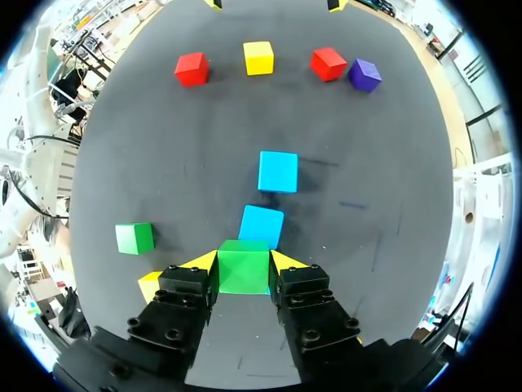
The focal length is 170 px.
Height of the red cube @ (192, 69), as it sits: 1.2 inches.
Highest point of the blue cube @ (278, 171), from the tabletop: 1.2 inches.
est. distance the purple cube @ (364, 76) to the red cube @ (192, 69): 7.7 inches.
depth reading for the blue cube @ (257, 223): 5.0 inches.
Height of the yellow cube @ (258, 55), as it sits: 1.2 inches.
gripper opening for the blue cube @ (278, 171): 1.1 inches.
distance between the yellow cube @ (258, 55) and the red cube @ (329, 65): 3.0 inches.
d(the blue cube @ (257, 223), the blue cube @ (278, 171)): 1.7 inches.
